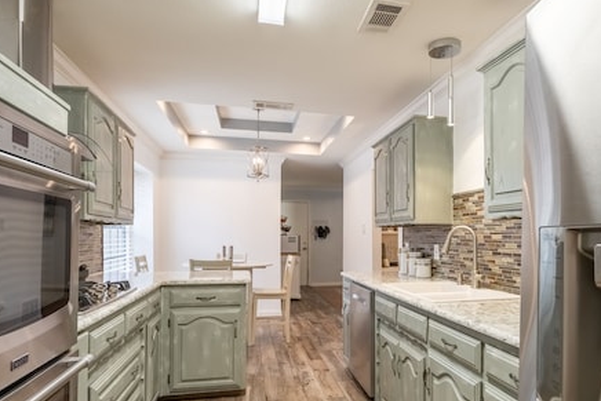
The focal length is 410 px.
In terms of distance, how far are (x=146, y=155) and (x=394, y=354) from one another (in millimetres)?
4331

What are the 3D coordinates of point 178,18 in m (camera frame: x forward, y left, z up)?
(2.53, 0.68, 1.02)

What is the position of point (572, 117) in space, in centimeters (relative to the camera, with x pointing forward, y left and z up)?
(74, -51, 16)

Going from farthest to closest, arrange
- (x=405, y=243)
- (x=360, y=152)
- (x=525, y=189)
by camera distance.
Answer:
(x=360, y=152)
(x=405, y=243)
(x=525, y=189)

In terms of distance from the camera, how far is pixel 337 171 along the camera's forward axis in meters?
7.73

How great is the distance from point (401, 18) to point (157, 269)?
503 centimetres

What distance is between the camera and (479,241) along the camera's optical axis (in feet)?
8.66

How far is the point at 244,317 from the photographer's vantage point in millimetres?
3081

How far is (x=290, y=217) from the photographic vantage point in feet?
32.6

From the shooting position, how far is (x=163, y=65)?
3218 millimetres

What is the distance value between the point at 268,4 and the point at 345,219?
465 cm

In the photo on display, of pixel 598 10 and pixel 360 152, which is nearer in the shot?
pixel 598 10

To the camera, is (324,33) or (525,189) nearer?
(525,189)

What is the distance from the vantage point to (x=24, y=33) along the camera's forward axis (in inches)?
81.4

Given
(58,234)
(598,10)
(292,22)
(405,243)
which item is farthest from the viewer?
(405,243)

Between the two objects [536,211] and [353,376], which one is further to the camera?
[353,376]

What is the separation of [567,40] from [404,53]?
6.95 feet

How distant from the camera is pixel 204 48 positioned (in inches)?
114

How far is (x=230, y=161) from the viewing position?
654cm

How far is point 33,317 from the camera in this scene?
115 cm

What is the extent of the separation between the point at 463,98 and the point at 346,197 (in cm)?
374

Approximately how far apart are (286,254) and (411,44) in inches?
252

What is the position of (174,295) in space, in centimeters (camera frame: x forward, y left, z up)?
(303, 89, -69)
